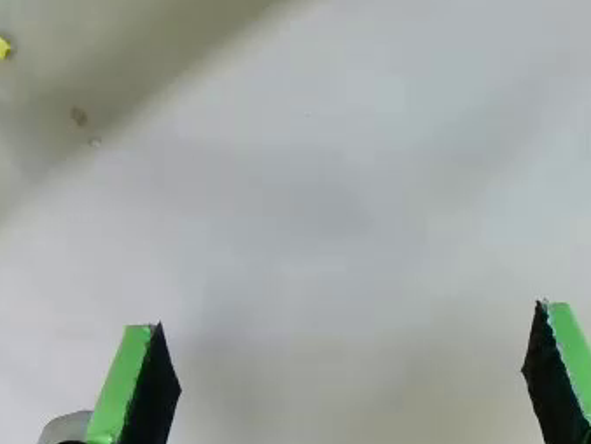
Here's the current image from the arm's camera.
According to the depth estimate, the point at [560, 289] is 8.8 in from the camera.
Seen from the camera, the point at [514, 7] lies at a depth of 8.8 in.
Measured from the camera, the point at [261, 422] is 9.6 in away.
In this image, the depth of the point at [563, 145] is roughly 8.7 in.
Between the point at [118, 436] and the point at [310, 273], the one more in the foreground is the point at [118, 436].
